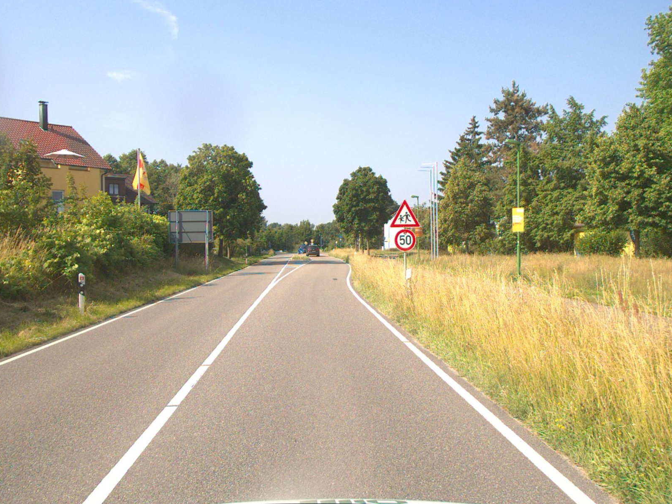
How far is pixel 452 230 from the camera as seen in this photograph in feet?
193

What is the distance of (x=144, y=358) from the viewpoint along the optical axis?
30.9 feet

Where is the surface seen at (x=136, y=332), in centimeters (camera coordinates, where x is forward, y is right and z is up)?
(1262, -374, -144)

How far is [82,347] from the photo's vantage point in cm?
1090

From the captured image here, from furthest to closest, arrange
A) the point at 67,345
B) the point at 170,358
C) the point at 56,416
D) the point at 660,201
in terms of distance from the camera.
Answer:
the point at 660,201 → the point at 67,345 → the point at 170,358 → the point at 56,416

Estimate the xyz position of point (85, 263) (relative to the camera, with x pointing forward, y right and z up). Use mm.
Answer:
(19437, -7242, -309)

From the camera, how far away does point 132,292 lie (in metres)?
23.3

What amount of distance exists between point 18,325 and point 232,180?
50574 millimetres

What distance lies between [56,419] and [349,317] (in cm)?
922

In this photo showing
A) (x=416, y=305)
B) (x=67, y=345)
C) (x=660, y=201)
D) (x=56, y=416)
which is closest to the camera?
(x=56, y=416)

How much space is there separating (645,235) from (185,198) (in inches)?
1505

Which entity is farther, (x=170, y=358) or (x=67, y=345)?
(x=67, y=345)

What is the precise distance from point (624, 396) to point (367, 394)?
9.48 feet

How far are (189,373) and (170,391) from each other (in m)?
0.97

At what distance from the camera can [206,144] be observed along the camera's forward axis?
2463 inches

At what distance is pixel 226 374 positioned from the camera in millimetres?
8206

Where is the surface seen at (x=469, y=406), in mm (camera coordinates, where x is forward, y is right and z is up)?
(6582, 1288, -1418)

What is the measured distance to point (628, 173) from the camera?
1338 inches

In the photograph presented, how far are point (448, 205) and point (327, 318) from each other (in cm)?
4746

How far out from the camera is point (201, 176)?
218 feet

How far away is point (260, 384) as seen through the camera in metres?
7.58

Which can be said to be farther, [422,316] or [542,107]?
[542,107]

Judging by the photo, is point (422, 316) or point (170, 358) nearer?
point (170, 358)
